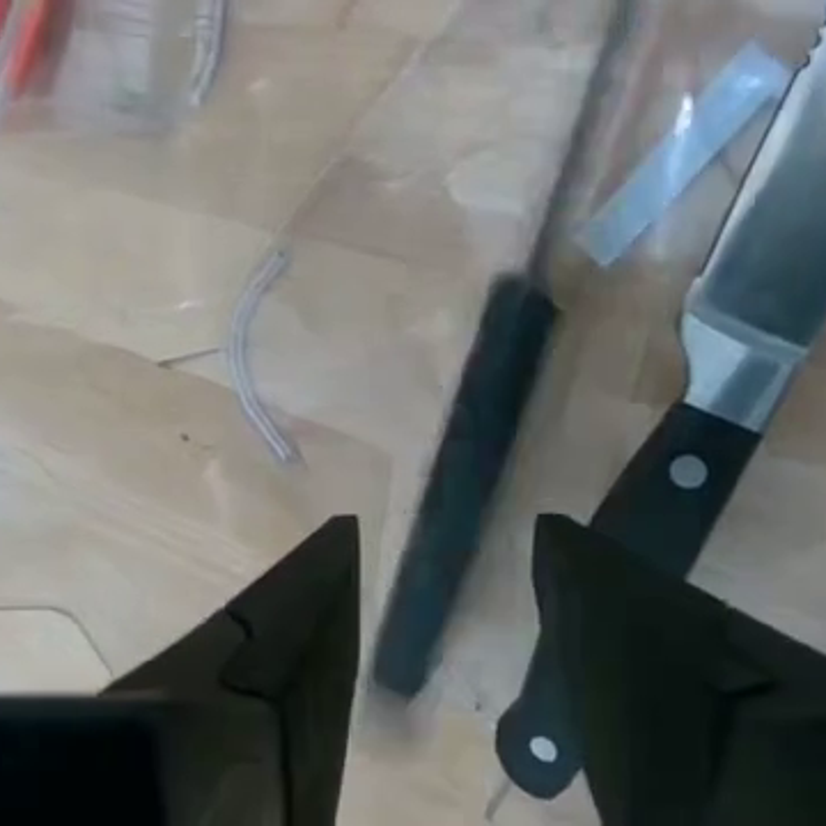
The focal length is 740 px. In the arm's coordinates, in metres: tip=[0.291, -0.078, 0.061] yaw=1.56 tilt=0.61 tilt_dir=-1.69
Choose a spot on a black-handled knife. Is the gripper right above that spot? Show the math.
Black-handled knife: pixel (714, 437)
Going straight down, the gripper lands at: (588, 434)
Gap right in the picture ≈ 0.027 m
Gap up in the picture ≈ 0.009 m
Picture right, in the arm's axes = (cos(yaw), sin(yaw)) = (cos(1.56), sin(1.56)) = (0.011, 1.000)
Picture up, in the arm's axes = (-sin(yaw), cos(yaw)) = (-1.000, 0.011)
Move = gap right × picture right + gap up × picture up = 0.027 × (0.011, 1.000) + 0.009 × (-1.000, 0.011) = (-0.009, 0.027) m
New position = tip + move = (0.291, -0.078) + (-0.009, 0.027) = (0.282, -0.051) m
Distance to move = √((-0.009)² + 0.027²) = 0.028 m
Lined up (within 0.02 m)? 0.028 ≥ 0.02, so no
